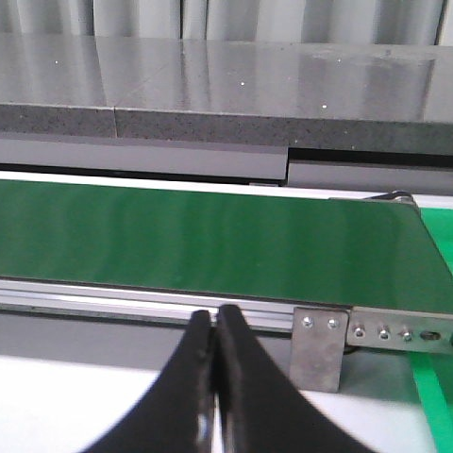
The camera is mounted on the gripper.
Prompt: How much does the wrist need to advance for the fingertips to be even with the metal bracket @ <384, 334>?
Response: 14.9 centimetres

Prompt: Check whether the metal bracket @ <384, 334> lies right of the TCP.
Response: yes

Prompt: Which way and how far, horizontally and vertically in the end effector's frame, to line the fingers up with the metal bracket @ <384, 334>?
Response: right 10.3 centimetres; down 10.0 centimetres

